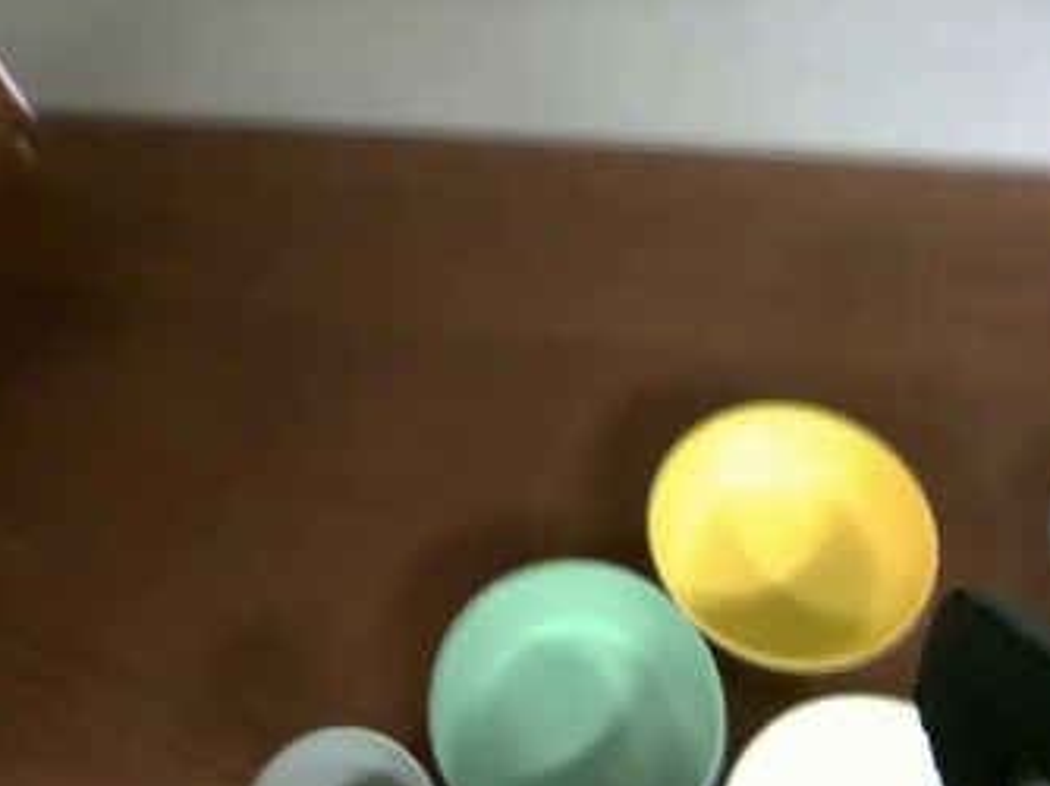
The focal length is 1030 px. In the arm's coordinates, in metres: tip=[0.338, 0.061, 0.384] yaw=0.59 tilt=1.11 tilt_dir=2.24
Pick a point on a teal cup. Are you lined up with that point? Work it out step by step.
Teal cup: pixel (573, 680)
Spot straight below the gripper: below the image
Offset right in the image ≈ -0.003 m
Offset up in the image ≈ 0.108 m
Image right, in the arm's axes = (cos(yaw), sin(yaw)) = (cos(0.59), sin(0.59)) = (0.831, 0.556)
Image up, in the arm's axes = (-sin(yaw), cos(yaw)) = (-0.556, 0.831)
Move = offset right * image right + offset up * image up = -0.003 * (0.831, 0.556) + 0.108 * (-0.556, 0.831) = (-0.063, 0.088) m
Target = tip + move = (0.338, 0.061) + (-0.063, 0.088) = (0.275, 0.149) m
Length of the move = sqrt((-0.063)^2 + 0.088^2) = 0.108 m
Lined up (within 0.02 m)? 0.108 >= 0.02, so no
